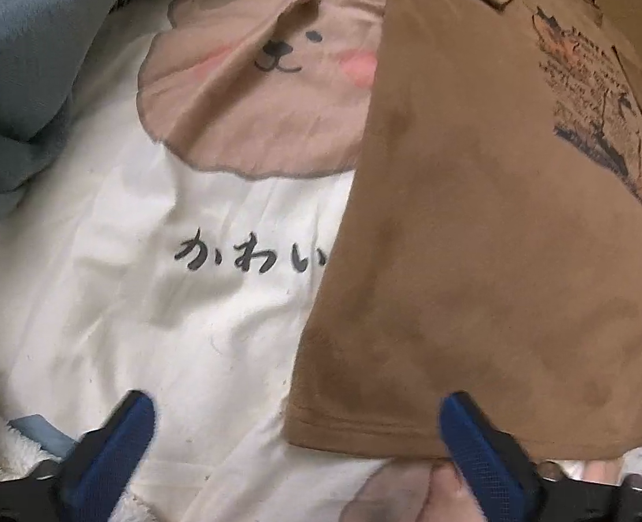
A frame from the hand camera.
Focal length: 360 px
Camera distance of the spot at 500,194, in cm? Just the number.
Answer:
20.6
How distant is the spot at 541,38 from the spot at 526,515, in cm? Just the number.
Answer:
40.6
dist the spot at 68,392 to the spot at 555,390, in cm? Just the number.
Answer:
29.7
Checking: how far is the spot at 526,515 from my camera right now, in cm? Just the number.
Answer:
5.4
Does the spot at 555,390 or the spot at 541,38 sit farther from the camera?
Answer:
spot at 541,38
